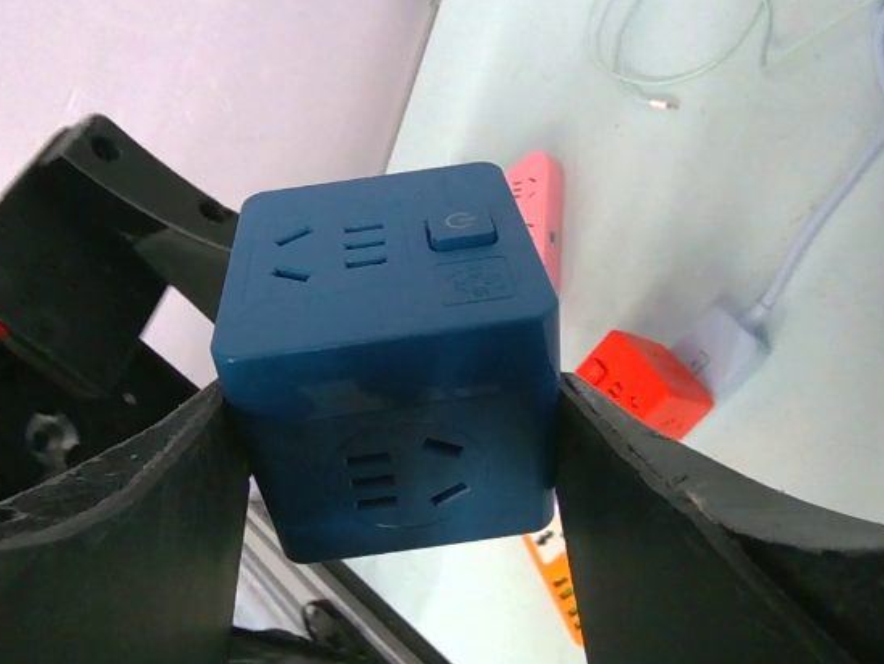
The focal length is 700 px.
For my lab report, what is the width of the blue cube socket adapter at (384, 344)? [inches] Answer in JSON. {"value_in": 2.2}
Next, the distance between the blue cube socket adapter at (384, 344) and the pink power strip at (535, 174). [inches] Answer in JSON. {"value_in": 20.4}
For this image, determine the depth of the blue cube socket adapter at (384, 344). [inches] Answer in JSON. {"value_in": 4.4}
